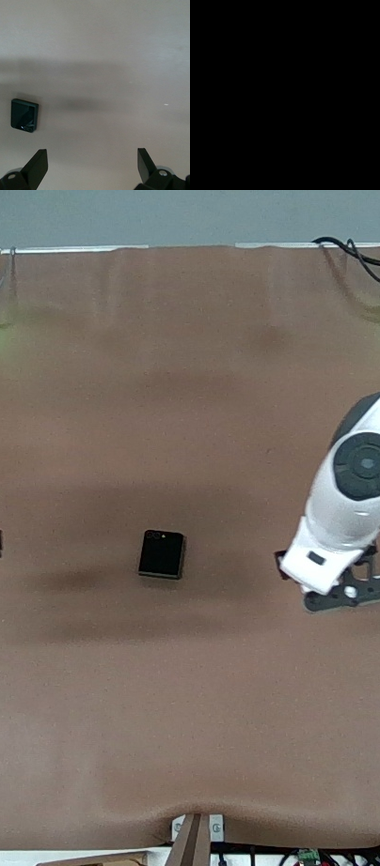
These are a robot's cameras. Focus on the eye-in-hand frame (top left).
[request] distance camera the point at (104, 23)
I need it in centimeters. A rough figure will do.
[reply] about 34 cm
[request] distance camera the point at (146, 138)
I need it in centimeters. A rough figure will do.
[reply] about 38 cm
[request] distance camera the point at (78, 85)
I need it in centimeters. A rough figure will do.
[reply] about 39 cm
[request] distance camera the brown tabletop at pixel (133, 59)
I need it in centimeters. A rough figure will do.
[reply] about 34 cm
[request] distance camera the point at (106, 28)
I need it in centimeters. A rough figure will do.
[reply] about 34 cm
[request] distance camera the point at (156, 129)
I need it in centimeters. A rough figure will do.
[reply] about 37 cm
